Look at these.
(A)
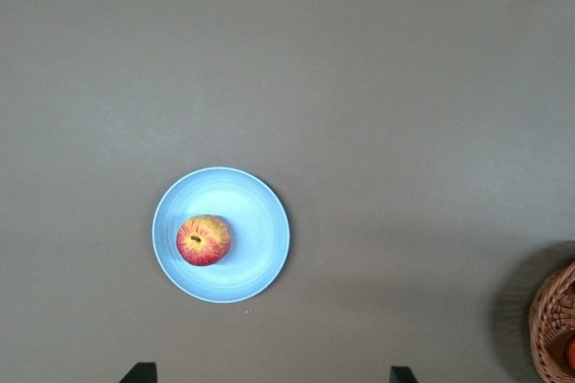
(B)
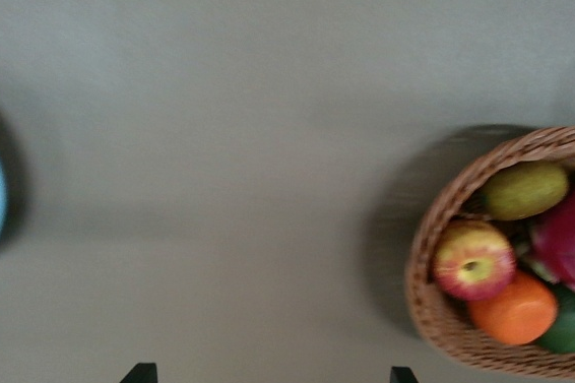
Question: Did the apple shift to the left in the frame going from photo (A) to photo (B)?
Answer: no

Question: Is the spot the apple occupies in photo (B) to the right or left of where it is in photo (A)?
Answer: right

